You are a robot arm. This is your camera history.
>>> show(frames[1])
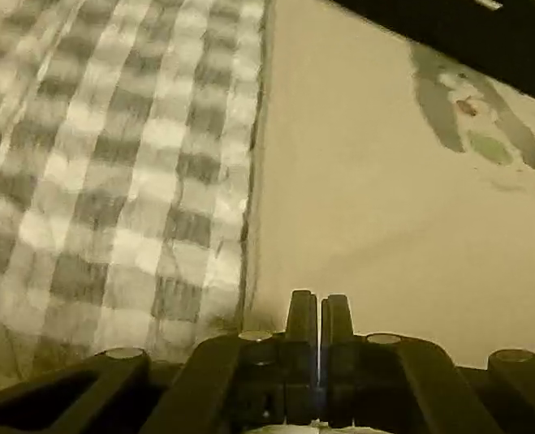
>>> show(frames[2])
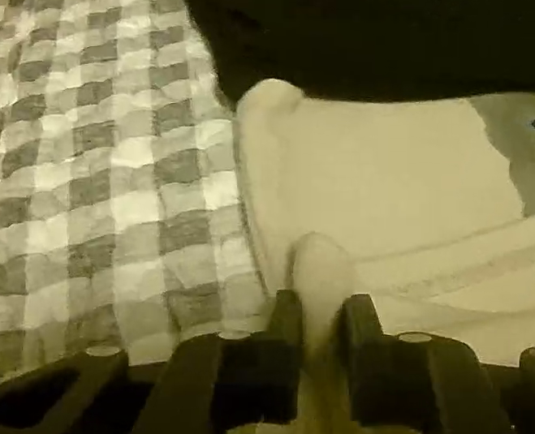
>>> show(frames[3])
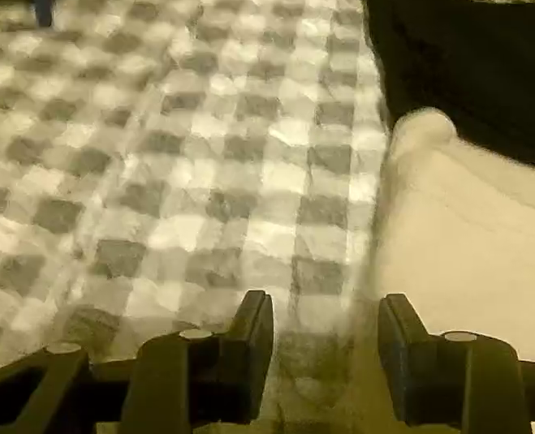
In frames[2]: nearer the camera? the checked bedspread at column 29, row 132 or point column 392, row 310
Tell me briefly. Closer: point column 392, row 310
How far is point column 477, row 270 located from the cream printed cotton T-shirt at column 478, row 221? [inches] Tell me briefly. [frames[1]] Best guess: 1.4 inches.
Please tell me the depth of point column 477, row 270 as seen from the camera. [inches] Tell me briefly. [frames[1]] 11.3 inches.
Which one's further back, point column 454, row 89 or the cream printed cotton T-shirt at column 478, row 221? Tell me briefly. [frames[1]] The farther one is point column 454, row 89.
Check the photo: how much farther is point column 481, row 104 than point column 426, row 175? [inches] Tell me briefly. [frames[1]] The gap is 3.2 inches.
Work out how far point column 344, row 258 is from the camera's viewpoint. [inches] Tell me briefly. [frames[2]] I'd estimate 7.3 inches.
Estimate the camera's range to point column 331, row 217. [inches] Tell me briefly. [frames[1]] Estimated at 10.6 inches.
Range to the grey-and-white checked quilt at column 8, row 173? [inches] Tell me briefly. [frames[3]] It's about 9.8 inches away.
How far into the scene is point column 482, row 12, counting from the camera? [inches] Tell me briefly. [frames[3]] Close to 13.5 inches.
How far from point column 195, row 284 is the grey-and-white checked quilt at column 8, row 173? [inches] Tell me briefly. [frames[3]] Somewhere around 4.3 inches.
